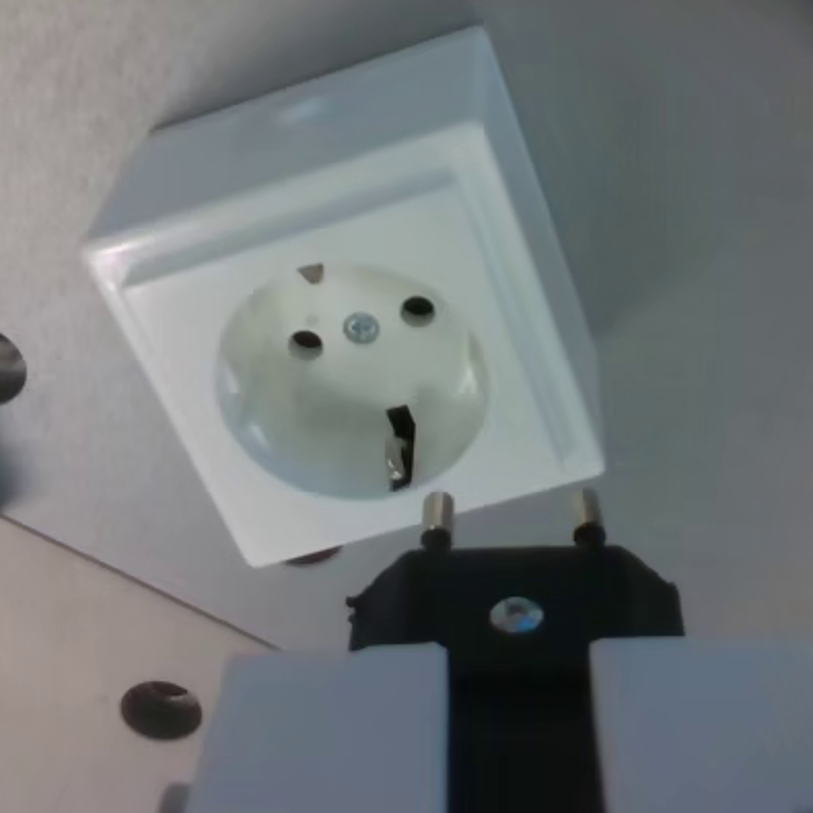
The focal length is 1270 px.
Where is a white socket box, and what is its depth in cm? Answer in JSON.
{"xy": [350, 371], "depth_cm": 20.2}
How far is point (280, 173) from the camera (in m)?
0.177
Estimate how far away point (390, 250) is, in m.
0.174
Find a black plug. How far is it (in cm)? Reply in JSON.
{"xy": [517, 608], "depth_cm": 11.9}
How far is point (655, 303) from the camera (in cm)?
23.2
